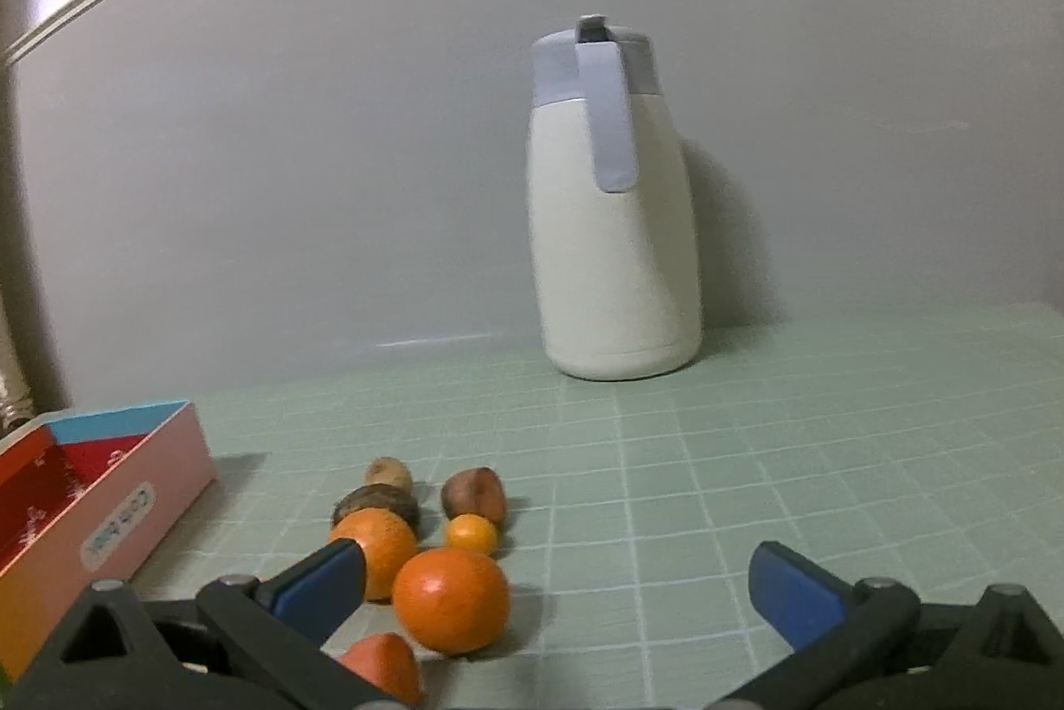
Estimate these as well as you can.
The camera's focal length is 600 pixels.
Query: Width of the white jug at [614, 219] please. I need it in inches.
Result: I'd put it at 4.9 in.
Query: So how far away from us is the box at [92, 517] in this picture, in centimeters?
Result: The depth is 23.2 cm.
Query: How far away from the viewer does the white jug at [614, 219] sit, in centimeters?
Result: 40.0 cm, roughly.
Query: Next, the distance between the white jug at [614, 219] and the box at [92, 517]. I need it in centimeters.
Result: It's about 37.2 cm.
